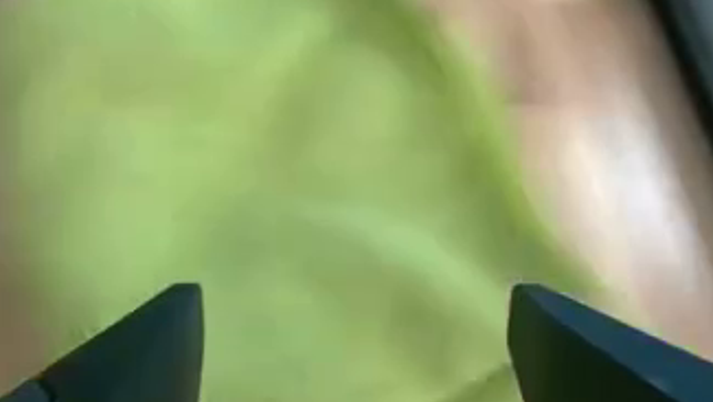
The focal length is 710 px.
Does the surface at [51, 321] lie beyond 300mm of the camera?
no
At what distance from the camera does the surface at [417, 222] appear, in millimeters? Number only.
226
I need to know: is the surface at [428, 317] over 110mm from the camera?
yes
How far is the surface at [415, 23] from where the picture was taken, in millimeters? Number only.
265
